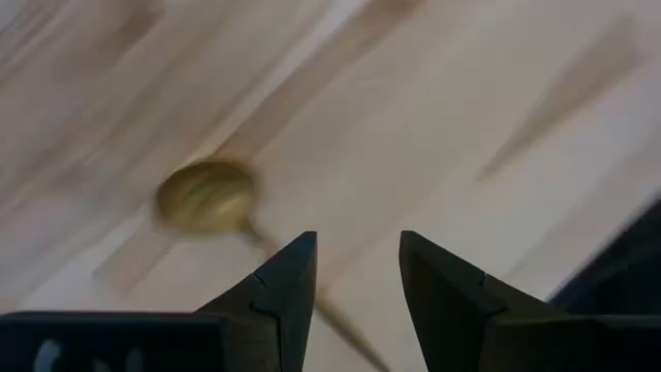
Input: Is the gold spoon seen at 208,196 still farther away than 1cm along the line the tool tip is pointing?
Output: Yes
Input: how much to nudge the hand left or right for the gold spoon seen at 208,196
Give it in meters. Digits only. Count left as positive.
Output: 0.061
